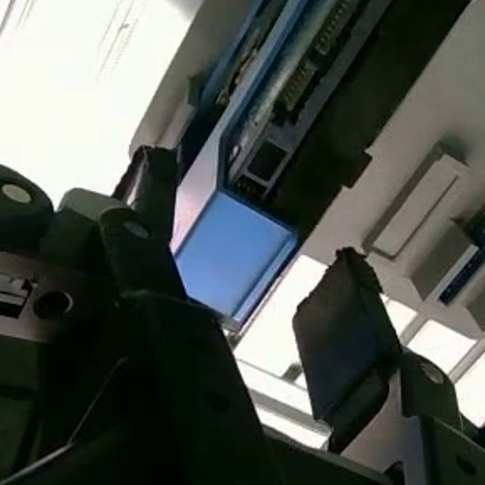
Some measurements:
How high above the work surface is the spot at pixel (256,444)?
Its height is 23.7 cm.
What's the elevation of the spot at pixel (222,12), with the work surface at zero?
Its height is 0.0 cm.
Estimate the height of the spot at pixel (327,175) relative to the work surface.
It's 15.6 cm up.
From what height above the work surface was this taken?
The camera is at 29.4 cm.
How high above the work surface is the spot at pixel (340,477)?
It's 22.9 cm up.
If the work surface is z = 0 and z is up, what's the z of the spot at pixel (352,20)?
Its height is 15.6 cm.
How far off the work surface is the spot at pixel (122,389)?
Its height is 22.3 cm.
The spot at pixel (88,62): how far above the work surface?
It's 0.0 cm up.
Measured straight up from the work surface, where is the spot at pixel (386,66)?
Its height is 15.6 cm.
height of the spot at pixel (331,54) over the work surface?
It's 15.6 cm up.
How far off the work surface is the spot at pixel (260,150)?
Its height is 15.6 cm.
